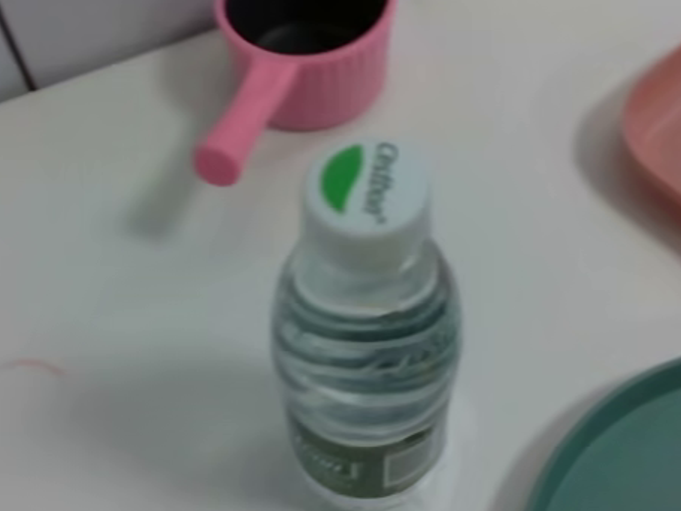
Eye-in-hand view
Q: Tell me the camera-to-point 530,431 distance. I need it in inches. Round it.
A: 15
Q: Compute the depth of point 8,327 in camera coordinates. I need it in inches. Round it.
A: 17
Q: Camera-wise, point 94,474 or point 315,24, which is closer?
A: point 94,474
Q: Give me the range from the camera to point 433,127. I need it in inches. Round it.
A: 19
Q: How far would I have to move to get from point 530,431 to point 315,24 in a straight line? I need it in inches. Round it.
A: 10
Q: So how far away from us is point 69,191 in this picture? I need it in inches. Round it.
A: 19
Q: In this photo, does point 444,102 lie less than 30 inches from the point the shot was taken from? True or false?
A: true
